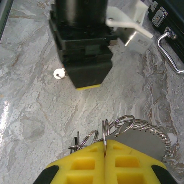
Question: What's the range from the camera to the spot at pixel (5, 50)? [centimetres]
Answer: 26.1

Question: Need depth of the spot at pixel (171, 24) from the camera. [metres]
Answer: 0.323

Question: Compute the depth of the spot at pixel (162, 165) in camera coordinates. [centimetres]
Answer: 6.2

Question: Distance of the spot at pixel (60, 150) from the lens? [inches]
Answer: 8.0

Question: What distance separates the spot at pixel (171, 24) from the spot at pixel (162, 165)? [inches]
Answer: 13.9

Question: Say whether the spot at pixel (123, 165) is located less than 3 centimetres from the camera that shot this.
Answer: No.

